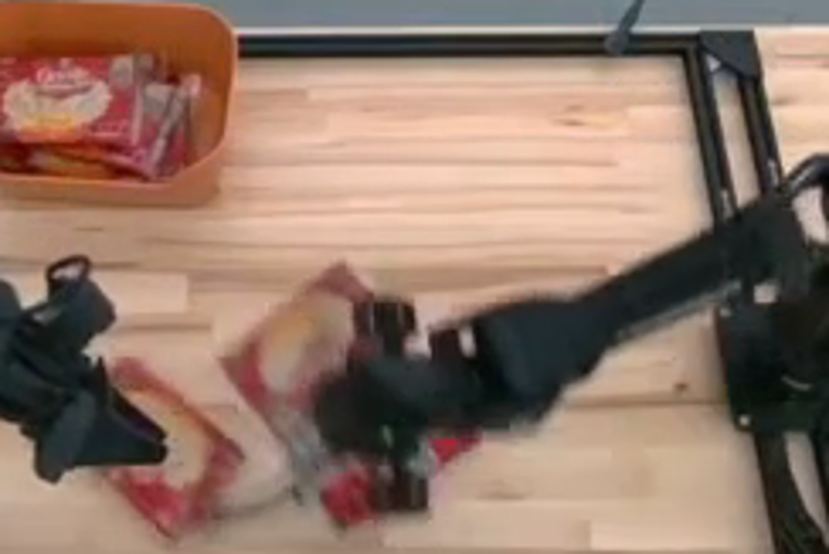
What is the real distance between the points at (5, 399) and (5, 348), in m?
0.036
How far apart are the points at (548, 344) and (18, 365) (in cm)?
36.3
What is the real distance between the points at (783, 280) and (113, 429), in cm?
45.0
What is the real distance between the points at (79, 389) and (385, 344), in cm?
29.8
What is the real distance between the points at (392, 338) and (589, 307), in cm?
21.4
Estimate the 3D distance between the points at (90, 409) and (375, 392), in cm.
19.7
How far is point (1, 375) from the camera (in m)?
0.741
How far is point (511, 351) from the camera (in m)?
0.748
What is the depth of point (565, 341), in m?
0.731
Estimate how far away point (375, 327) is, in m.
0.898
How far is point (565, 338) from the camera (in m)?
0.731
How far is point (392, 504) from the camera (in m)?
0.861
